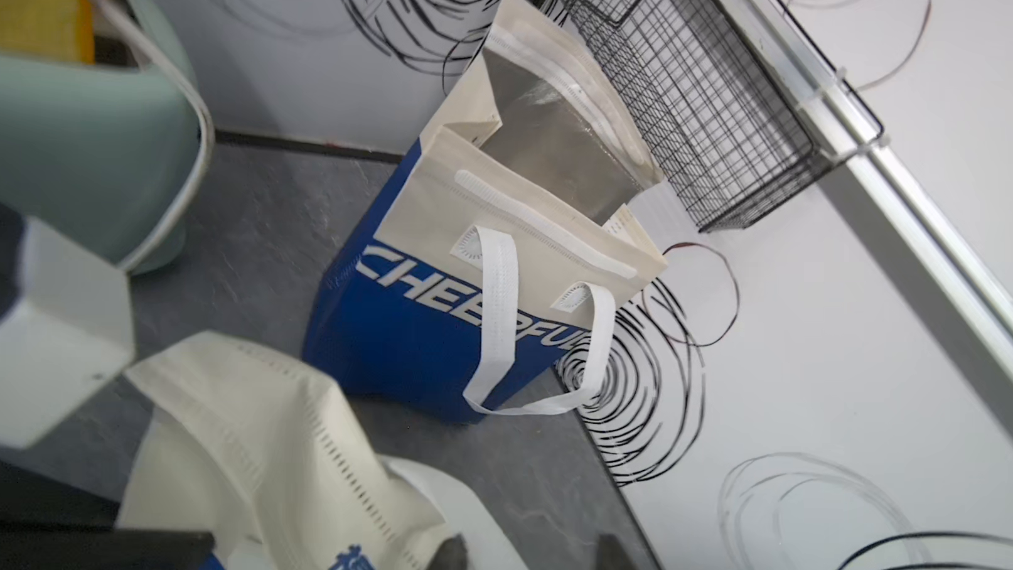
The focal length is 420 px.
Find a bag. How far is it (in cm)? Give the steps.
Location: (398, 331)
Edges: (415, 406), (614, 92)
Span in pixels = √((614 − 415)² + (406 − 92)²) = 372 px
Real span ≈ 30.5 cm
Distance = focal length × real span / span in pixels = 420 × 30.5 / 372 = 34.4 cm
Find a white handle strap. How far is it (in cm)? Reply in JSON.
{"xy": [499, 252], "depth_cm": 25.2}
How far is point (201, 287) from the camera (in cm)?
35.9
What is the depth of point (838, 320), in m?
0.434
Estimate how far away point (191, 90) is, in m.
0.253
